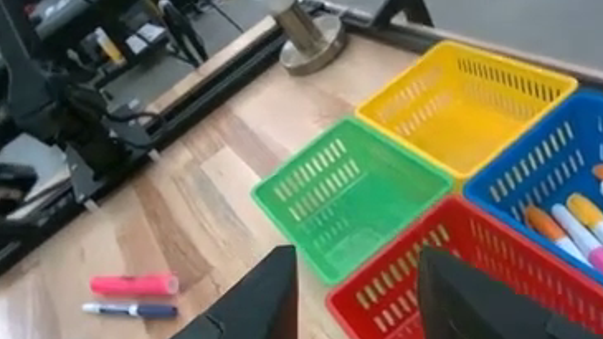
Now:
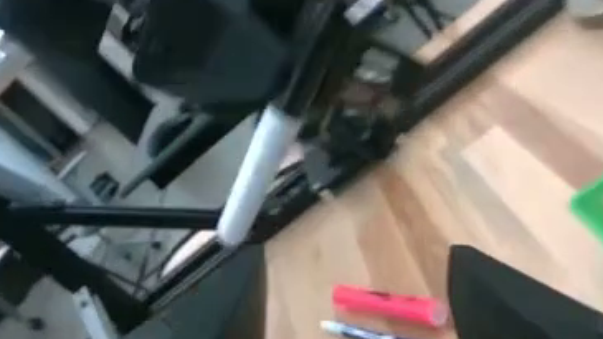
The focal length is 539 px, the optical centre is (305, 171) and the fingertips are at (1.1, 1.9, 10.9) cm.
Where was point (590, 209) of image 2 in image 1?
[264, 196]
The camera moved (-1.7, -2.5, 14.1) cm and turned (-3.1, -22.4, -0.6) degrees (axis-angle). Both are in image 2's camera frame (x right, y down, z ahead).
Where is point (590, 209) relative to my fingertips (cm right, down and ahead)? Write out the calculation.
Same point in image 1: (264, 196)
Lens distortion: small
Corrected for the turn = (264, 196) rotated by (3.1, 22.4, 0.6) degrees = (481, 168)
Shift in x = 481 - 590 = -109 px
Pixels from centre = 481 - 305 = 176 px
Depth = (focal length × move right - pixels from centre × move ahead) / shift = (539 × (-1.7) - 176 × 14.1) / (-109) = (-916.3 - 2481.6) / (-109) = -3397.9 / (-109) = 31.2 cm
Right of the camera = (x - centre x) × depth / focal length = (590 - 305) × 31.2 / 539 = 16.5 cm
Down from the camera = (y - centre y) × depth / focal length = (209 - 171) × 31.2 / 539 = 2.2 cm
From the fingertips = (right, down, depth) - fingertips = (16.5, 2.2, 31.2) - (1.1, 1.9, 10.9) = (15.4, 0.3, 20.3) cm
If I closed now, would that point be between the fingertips? no
